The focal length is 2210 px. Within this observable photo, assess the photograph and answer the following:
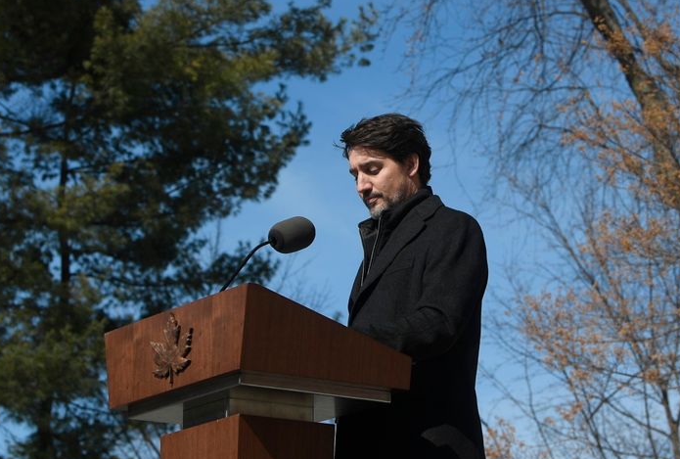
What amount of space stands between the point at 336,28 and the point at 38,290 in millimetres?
5410

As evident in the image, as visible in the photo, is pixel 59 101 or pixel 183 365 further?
pixel 59 101

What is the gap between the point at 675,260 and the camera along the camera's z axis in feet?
54.8

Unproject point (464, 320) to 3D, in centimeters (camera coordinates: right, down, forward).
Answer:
(28, 21, 503)

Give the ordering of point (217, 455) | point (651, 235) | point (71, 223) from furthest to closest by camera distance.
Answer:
point (71, 223), point (651, 235), point (217, 455)

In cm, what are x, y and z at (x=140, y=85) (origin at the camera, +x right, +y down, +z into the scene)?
(-229, -165, 2535)

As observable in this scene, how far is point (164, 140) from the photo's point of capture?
88.2 feet

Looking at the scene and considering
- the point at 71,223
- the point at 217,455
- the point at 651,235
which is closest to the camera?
the point at 217,455

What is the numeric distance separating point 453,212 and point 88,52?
2170 centimetres

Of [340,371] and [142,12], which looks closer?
[340,371]

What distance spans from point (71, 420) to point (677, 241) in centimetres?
1005

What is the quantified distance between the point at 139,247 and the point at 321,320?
22575mm

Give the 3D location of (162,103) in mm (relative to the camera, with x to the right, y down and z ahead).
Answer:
(-2135, -1521, 26611)

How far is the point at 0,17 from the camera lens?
82.1 ft

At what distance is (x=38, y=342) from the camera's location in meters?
24.6

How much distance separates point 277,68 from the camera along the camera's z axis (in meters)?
27.3

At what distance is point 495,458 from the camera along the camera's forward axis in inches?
761

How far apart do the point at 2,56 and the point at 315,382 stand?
2119 centimetres

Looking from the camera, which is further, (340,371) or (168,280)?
(168,280)

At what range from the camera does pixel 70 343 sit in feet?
76.2

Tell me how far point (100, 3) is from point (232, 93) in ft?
6.43

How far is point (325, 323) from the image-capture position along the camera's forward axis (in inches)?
181

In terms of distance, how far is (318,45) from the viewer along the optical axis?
2739cm
